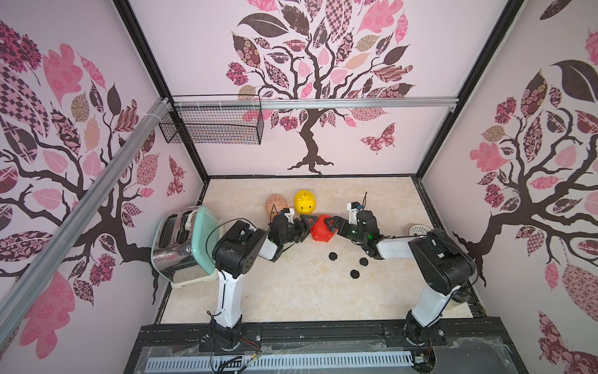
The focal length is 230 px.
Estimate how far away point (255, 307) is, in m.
0.823
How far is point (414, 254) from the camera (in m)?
0.541
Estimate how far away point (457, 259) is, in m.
0.509
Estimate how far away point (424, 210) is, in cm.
109.7
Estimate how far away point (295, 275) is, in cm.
89.2
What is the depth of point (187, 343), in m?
0.756
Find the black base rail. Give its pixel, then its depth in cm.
(365, 337), 76.4 cm
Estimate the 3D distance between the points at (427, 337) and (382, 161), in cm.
82.0
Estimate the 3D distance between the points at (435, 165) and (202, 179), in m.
1.237
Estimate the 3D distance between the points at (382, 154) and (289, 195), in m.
0.542
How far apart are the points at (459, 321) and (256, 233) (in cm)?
77.4
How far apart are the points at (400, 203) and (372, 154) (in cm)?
29.2
